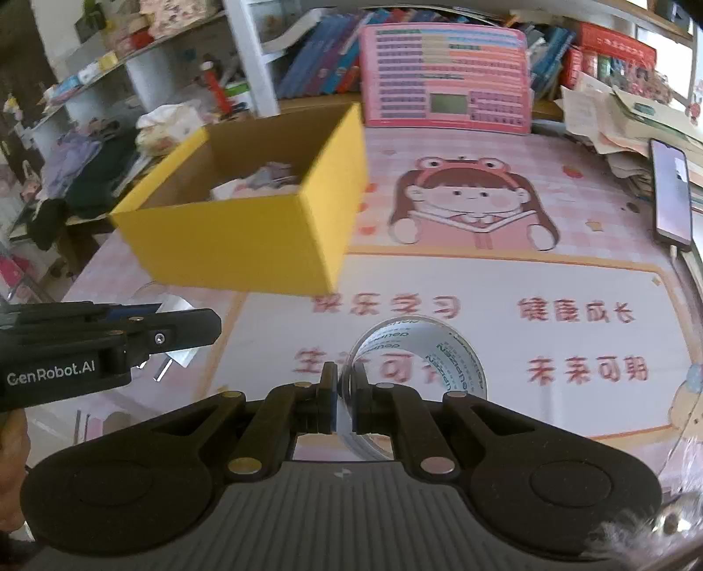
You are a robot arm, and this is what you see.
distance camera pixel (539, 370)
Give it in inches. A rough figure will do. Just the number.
9
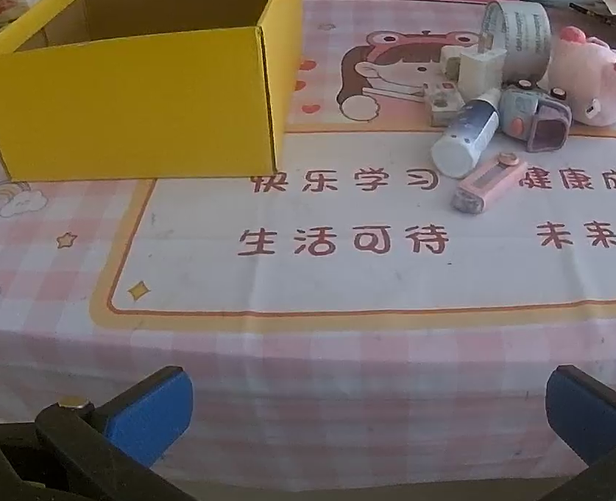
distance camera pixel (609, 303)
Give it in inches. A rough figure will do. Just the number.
12
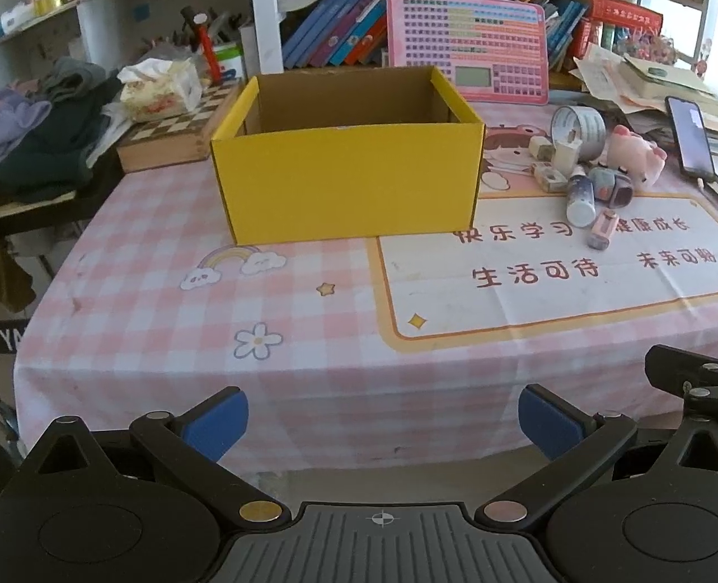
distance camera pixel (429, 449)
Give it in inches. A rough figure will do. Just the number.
15
